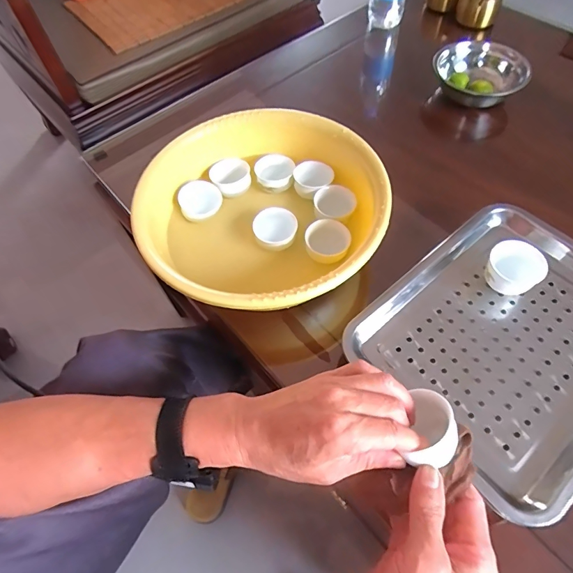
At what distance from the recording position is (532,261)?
41.9 cm

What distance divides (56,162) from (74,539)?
4.599ft

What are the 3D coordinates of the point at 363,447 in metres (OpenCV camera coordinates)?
(0.053, 0.111, 0.274)

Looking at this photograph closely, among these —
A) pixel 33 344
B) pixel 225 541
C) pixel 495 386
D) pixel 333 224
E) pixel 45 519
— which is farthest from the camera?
pixel 33 344

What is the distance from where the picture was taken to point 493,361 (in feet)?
1.350

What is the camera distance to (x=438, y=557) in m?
0.254

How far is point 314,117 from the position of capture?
1.669ft

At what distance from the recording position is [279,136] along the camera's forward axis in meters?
0.536

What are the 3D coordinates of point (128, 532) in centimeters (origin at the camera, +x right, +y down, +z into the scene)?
(-16.6, 26.0, 41.7)

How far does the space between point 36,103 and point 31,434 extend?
170.5 cm

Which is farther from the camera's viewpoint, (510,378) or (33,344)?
(33,344)

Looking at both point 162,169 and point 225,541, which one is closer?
point 162,169

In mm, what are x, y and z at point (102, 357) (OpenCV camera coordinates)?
(-180, 70, 387)

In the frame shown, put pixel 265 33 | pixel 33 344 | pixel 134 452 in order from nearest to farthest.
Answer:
pixel 134 452 < pixel 265 33 < pixel 33 344

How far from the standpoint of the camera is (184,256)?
0.513 meters

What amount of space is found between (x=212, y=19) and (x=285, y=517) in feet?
5.028

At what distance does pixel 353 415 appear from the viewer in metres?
0.280

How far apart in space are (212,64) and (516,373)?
1.074 m

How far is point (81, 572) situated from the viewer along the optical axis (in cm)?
38.6

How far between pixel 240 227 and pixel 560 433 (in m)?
0.415

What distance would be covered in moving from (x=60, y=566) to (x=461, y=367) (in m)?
0.431

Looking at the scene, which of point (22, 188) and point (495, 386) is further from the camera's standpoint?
point (22, 188)

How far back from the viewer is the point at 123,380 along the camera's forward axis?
1.233ft
